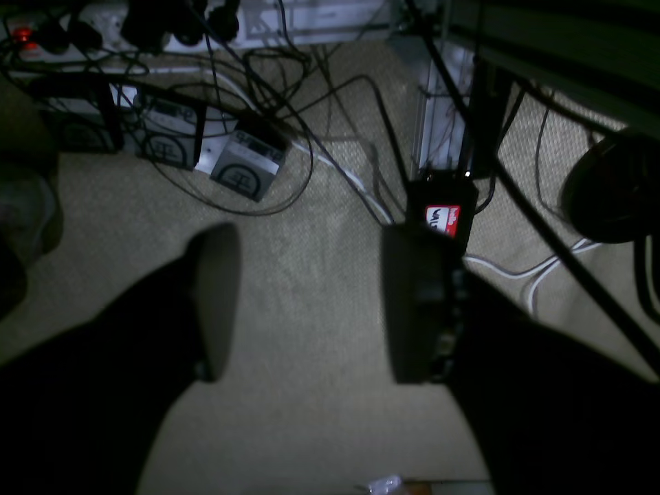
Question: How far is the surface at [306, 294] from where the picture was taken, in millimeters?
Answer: The depth is 790 millimeters.

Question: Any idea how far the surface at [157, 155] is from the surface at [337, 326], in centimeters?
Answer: Around 50.7 centimeters.

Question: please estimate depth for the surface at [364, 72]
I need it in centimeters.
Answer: 54.6 centimeters or so.

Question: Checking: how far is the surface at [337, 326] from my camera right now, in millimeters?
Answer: Roughly 842 millimeters from the viewpoint.

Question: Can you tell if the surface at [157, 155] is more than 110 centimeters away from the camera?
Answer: no

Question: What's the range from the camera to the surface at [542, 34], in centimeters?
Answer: Looks like 22.8 centimeters.

